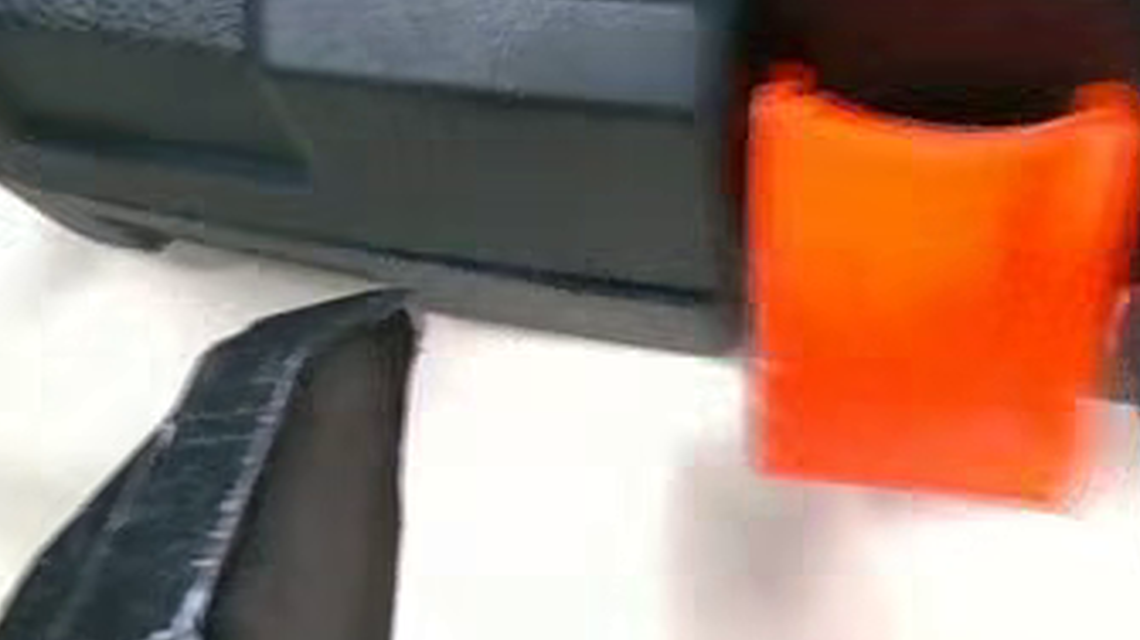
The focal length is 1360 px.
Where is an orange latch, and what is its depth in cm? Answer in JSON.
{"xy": [940, 270], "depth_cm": 10.9}
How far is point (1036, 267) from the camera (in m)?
0.108
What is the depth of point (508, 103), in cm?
11.0
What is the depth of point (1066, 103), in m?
0.109
